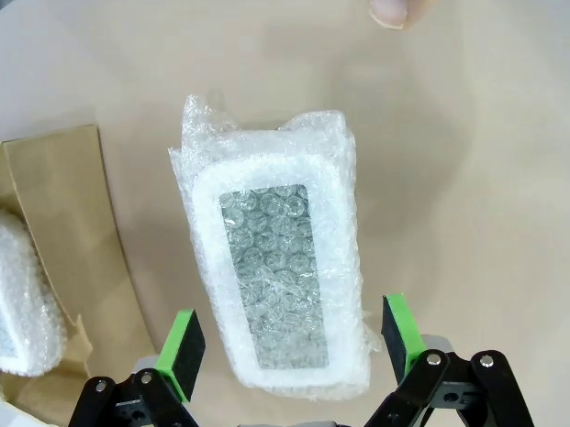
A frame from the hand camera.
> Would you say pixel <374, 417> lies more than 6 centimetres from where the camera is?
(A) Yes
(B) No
(A)
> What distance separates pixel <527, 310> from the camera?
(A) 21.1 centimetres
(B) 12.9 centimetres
(A)
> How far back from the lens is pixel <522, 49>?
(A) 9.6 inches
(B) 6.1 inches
(B)
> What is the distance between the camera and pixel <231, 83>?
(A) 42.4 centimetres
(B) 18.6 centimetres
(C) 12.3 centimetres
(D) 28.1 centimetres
(B)
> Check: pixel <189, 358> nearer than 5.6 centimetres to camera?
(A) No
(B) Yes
(A)
